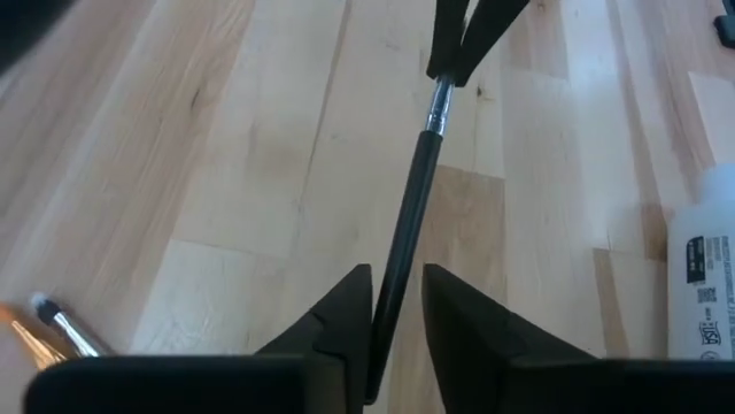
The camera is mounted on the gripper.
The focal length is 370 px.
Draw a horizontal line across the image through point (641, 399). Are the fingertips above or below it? above
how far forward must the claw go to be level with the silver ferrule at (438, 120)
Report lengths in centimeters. 2.7
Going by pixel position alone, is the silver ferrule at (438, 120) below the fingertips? no
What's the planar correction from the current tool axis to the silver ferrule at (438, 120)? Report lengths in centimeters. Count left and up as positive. [-1.2, 4.2]
